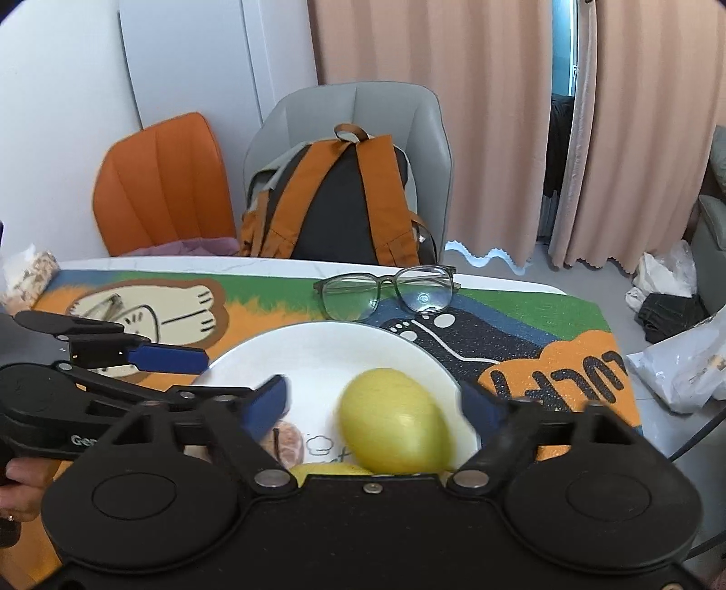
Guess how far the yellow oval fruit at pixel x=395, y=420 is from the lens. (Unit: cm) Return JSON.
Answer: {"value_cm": 16.8}
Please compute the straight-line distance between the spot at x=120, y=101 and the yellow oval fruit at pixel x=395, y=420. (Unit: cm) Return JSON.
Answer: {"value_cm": 127.2}
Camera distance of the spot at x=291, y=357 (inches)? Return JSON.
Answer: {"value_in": 9.9}
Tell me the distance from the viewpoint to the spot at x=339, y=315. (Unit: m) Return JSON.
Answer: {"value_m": 0.315}
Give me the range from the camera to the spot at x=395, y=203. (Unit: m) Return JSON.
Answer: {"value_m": 0.555}
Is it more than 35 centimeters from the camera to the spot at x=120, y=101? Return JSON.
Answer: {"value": true}
